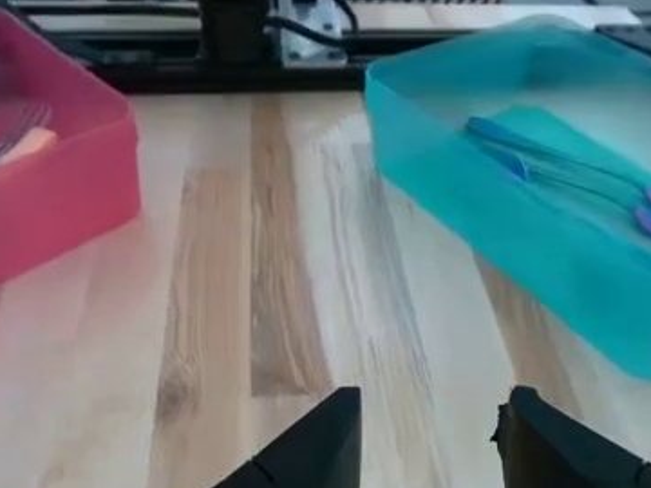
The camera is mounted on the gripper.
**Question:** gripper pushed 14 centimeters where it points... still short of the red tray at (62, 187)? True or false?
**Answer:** true

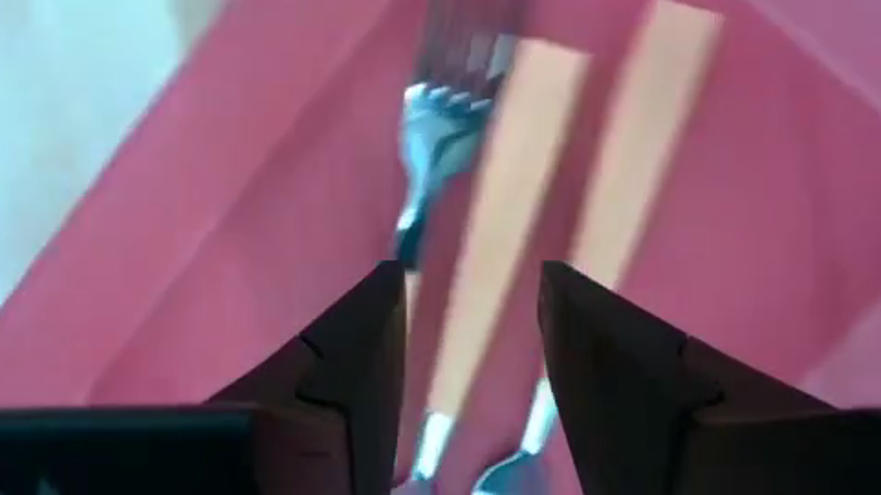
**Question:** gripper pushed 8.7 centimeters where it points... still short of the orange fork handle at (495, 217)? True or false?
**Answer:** false

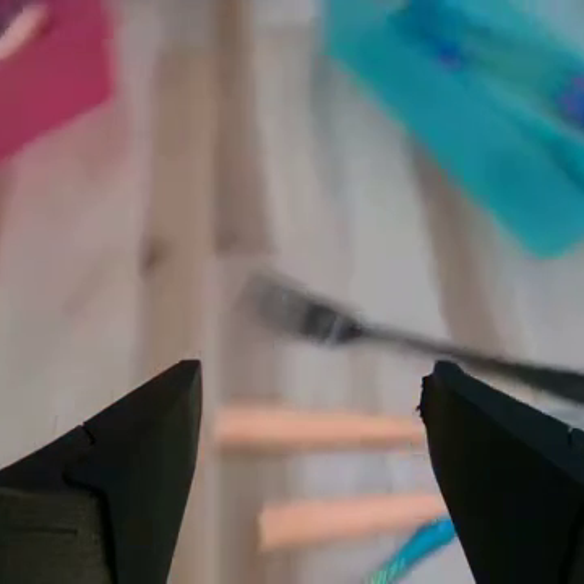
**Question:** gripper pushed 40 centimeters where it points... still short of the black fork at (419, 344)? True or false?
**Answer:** false

